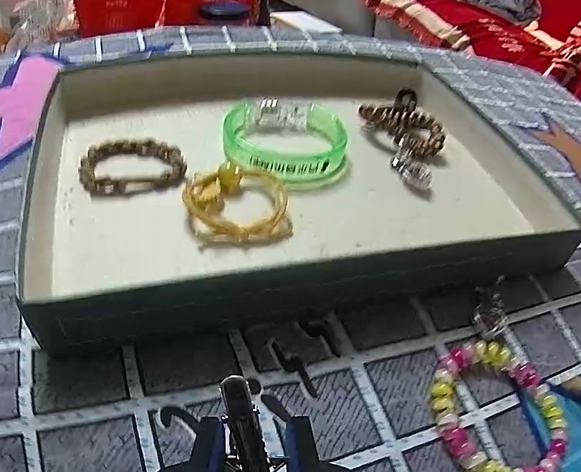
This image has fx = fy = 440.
(1) what depth is the point at (423, 410) at
Solution: 16.2 cm
(2) If you stretched a string from the point at (119, 143) straight to the point at (574, 329), how long would it be?
Solution: 28.4 cm
(3) how far the point at (261, 234) from the point at (130, 11)
Solution: 62.1 cm
(4) I want to know how far the point at (119, 143) is from the camera.
Solution: 24.8 cm
(5) Along the viewing direction, how far away is the point at (574, 329)?
Solution: 20.9 cm
